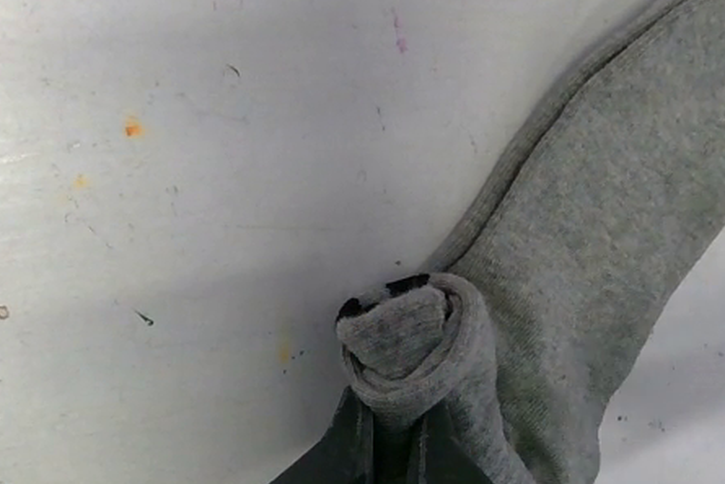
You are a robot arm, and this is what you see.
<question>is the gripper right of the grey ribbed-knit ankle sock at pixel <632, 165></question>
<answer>no</answer>
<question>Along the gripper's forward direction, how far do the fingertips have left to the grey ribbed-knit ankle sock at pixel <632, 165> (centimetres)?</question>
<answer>6.5 centimetres</answer>
